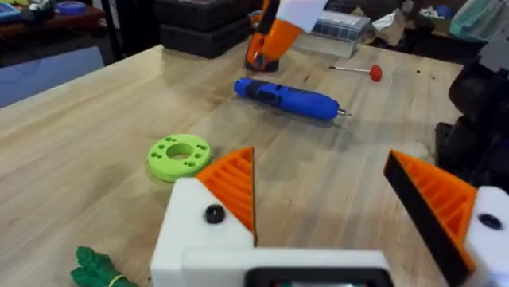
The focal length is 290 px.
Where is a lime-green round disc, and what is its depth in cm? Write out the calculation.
Position in the image: (179, 154)
Edge pixels: (148, 164), (209, 148)
Span in pixels = √((209 - 148)² + (164 - 148)²) = 63 px
Physical span ≈ 8.5 cm
Depth = focal length · physical span / span in pixels = 290 · 8.5 / 63 = 39.1 cm
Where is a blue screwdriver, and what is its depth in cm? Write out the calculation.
Position in the image: (303, 102)
Edge pixels: (234, 84), (351, 114)
Span in pixels = √((351 - 234)² + (114 - 84)²) = 121 px
Physical span ≈ 23.4 cm
Depth = focal length · physical span / span in pixels = 290 · 23.4 / 121 = 56.1 cm
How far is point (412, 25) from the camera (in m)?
1.360
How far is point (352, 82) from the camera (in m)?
0.675
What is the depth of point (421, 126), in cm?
53.9
